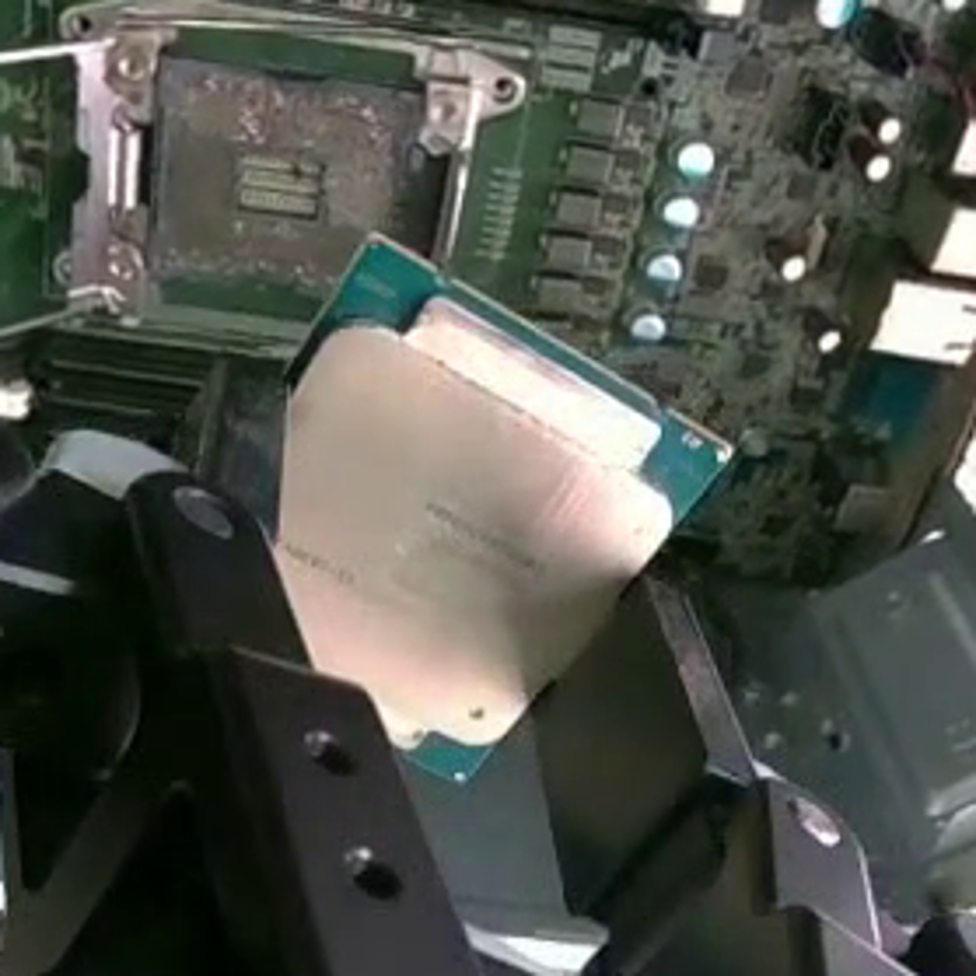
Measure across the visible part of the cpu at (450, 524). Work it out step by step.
Physical size ≈ 4.1 cm
Edge pixels: (284, 420), (602, 619)
Size in the image = √((602 − 284)² + (619 − 420)²) = 375 px
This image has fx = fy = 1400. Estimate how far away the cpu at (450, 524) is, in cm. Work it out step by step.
Distance = focal length × physical size ÷ size in the image = 1400 × 4.1 ÷ 375 = 15.3 cm
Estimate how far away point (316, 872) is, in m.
0.075
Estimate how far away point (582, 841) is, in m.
0.140
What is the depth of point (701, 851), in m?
0.124
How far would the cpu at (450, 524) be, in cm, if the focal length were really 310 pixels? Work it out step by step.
Distance = focal length × physical size ÷ size in the image = 310 × 4.1 ÷ 375 = 3.4 cm
